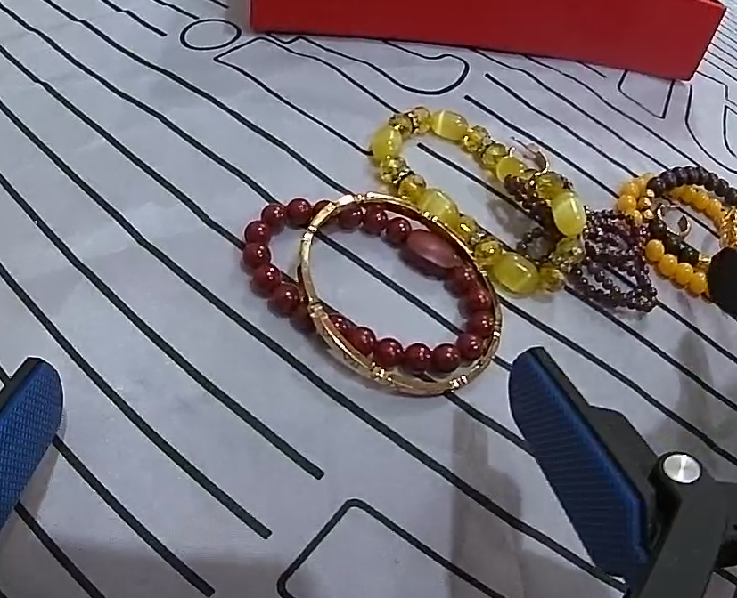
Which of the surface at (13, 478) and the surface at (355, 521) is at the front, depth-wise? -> the surface at (13, 478)
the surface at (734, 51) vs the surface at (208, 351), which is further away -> the surface at (734, 51)
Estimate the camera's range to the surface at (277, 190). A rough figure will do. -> 0.16 m
